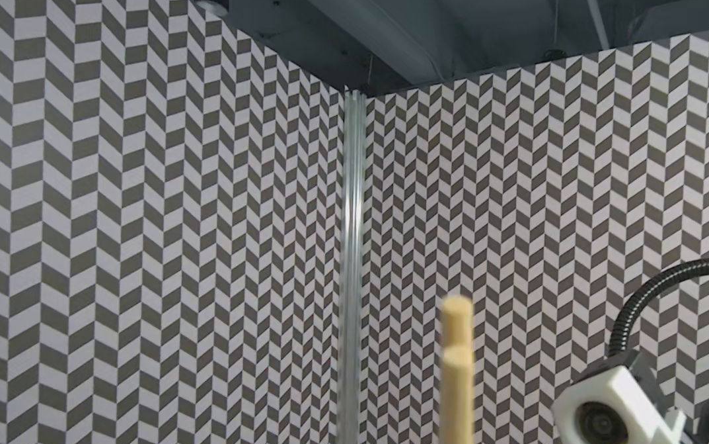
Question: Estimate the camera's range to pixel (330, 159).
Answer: 860 mm.

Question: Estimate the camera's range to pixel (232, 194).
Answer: 698 mm.

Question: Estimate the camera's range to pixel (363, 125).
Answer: 896 mm.

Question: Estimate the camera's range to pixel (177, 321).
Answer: 623 mm.

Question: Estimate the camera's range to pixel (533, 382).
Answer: 641 mm.

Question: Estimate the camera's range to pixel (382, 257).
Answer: 839 mm.

